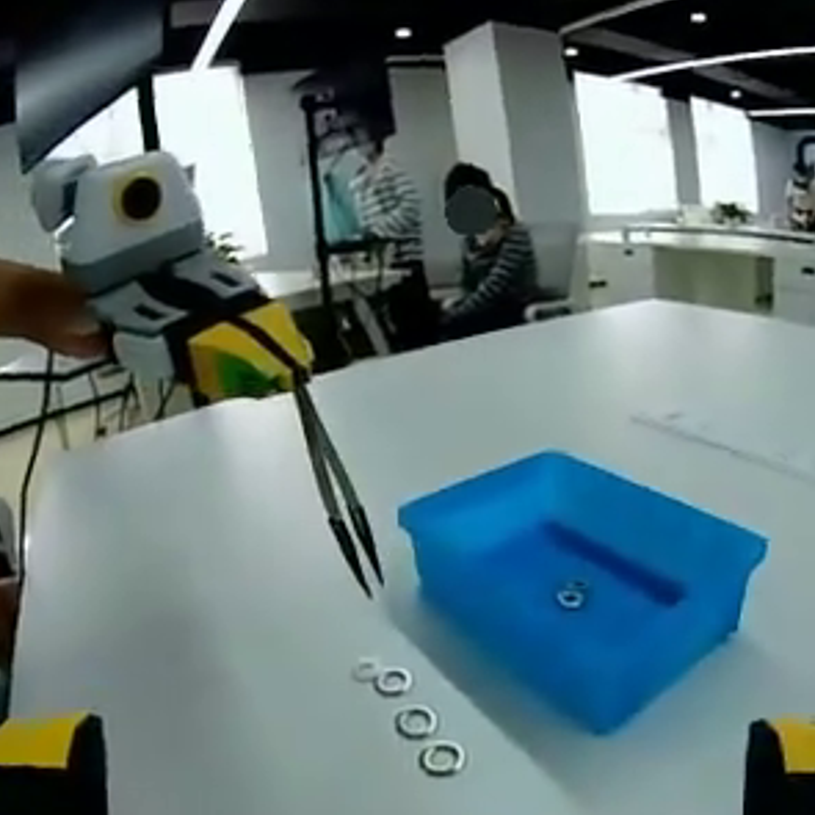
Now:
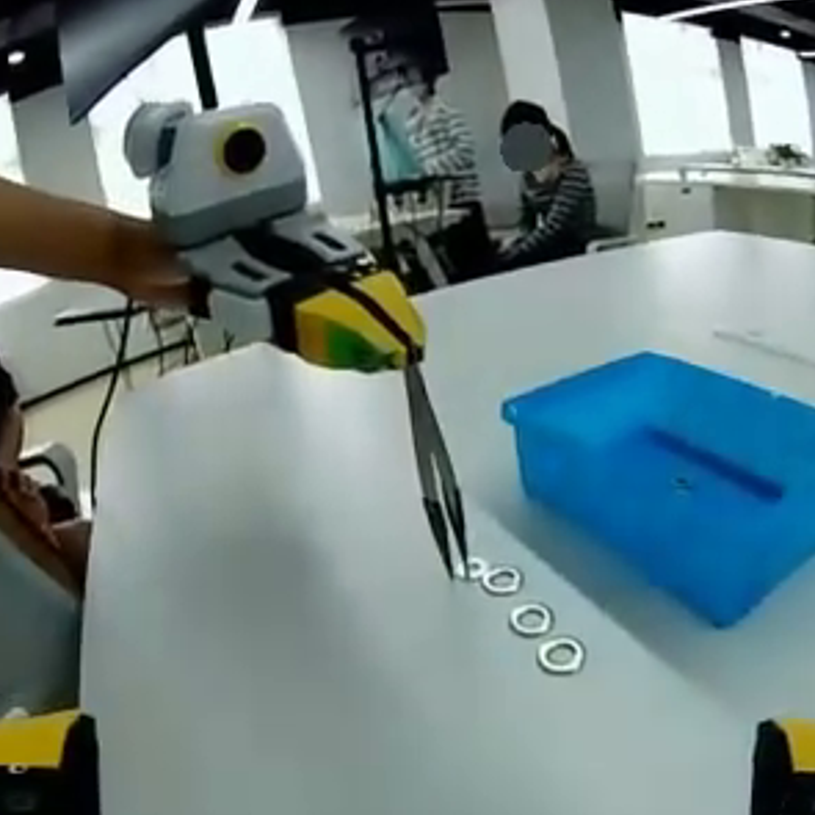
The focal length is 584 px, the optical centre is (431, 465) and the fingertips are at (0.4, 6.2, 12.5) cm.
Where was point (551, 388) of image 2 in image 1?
[449, 491]
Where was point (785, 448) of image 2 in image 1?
[682, 552]
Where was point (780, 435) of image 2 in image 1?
[677, 538]
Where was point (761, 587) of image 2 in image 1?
[644, 694]
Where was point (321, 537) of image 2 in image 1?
[229, 624]
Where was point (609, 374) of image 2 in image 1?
[509, 475]
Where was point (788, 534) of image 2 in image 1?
[676, 641]
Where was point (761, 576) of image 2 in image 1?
[644, 683]
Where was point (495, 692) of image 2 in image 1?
[379, 790]
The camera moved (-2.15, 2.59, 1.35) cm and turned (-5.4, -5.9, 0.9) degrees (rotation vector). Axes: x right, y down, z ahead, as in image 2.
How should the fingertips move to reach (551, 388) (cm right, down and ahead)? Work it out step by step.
Match in image 1: (449, 491)
Lens distortion: small
Corrected for the turn = (449, 491) rotated by (5.4, 5.9, -0.9) degrees = (510, 435)
Parallax in y = 435 − 388 = 47 px
Pixels from centre = 435 − 465 = -30 px
Depth = (focal length × move down − pixels from centre × move ahead) / parallax = (584 × 2.59 − (-30) × 1.35) / 47 = (1512.56 − (-40.5)) / 47 = 1553.06 / 47 = 33.0 cm
Right of the camera = (x − centre x) × depth / focal length = (551 − 431) × 33.0 / 584 = 6.8 cm
Down from the camera = (y − centre y) × depth / focal length = (388 − 465) × 33.0 / 584 = -4.4 cm
From the fingertips = (right, down, depth) − fingertips = (6.8, -4.4, 33.0) − (0.4, 6.2, 12.5) = (6.4, -10.6, 20.5) cm
Between the fingers? no
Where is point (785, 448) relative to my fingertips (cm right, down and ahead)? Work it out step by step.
Match in image 1: (682, 552)
Lens distortion: too large to triangulate
Depth ≈ 26.8 cm
Right of the camera ≈ 18.7 cm
Down from the camera ≈ -0.9 cm
From the fingertips = (right, down, depth) − fingertips = (18.7, -0.9, 26.8) − (0.4, 6.2, 12.5) = (18.3, -7.1, 14.3) cm
Between the fingers? no
